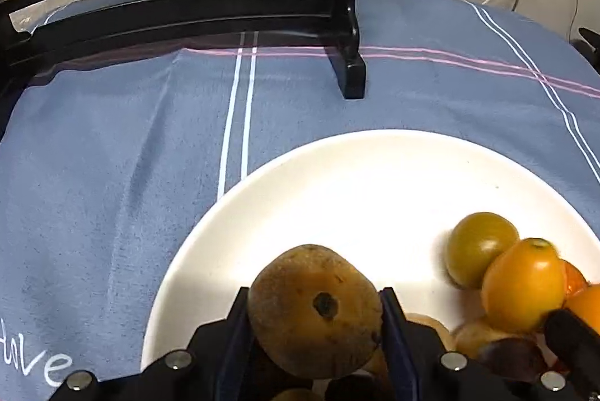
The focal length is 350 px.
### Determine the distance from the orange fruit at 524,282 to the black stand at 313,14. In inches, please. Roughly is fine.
10in

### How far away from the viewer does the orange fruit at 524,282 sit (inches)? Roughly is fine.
4in

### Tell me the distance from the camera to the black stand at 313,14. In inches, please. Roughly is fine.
11in

